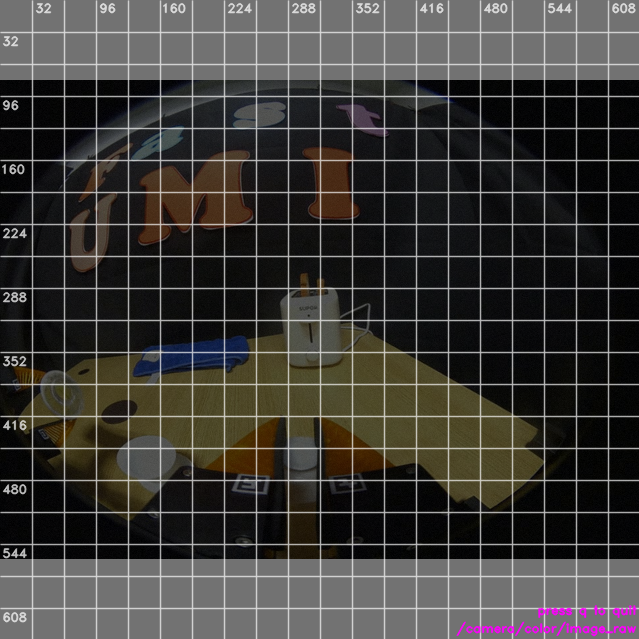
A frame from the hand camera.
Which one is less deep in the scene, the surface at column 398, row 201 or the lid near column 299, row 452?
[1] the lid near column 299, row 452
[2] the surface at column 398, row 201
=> [1] the lid near column 299, row 452
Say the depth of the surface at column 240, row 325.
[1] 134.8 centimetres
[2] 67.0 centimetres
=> [2] 67.0 centimetres
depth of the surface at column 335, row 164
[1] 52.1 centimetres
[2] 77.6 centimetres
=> [1] 52.1 centimetres
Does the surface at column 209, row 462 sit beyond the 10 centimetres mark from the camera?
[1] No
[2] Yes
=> [2] Yes
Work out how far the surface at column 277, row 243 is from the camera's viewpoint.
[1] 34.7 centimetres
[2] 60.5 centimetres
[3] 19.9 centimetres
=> [2] 60.5 centimetres
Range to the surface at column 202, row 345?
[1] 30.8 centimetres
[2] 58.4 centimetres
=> [2] 58.4 centimetres
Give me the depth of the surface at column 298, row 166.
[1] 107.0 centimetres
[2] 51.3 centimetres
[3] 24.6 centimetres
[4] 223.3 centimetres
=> [2] 51.3 centimetres
